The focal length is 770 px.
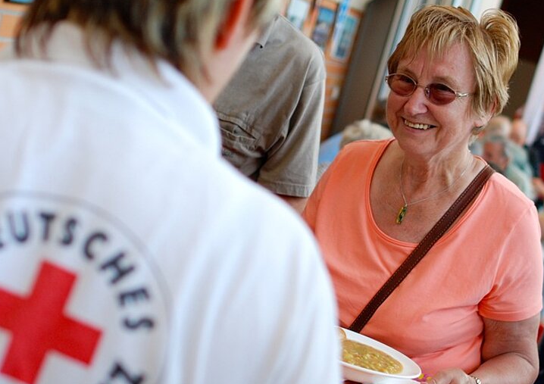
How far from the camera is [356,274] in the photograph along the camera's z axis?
2.10m

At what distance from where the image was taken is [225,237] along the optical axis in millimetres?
775

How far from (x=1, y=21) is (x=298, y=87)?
916mm

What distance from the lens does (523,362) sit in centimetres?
204

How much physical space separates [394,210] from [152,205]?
1.50 metres

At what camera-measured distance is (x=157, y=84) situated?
2.60 ft

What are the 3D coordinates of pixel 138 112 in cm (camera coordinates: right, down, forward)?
(-13, -8, 78)

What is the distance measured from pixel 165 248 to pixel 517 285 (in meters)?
1.46

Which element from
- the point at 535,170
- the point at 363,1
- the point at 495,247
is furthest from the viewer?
the point at 535,170

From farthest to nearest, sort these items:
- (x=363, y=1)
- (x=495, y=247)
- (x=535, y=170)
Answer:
(x=535, y=170), (x=363, y=1), (x=495, y=247)

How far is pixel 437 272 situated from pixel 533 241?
269 millimetres

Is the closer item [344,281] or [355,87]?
[344,281]

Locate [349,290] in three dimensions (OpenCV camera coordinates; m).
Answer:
(0.21, 0.27, 2.09)

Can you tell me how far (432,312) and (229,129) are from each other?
725 mm

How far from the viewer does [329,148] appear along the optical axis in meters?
4.73

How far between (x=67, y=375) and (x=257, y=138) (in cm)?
137

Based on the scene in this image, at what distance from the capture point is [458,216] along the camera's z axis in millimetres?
2102

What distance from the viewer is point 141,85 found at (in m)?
0.79

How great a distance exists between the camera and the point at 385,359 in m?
1.84

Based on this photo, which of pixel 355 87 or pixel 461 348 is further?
pixel 355 87

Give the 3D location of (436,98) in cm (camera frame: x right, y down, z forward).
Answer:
(45, -25, 210)

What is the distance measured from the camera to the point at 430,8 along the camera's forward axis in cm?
217
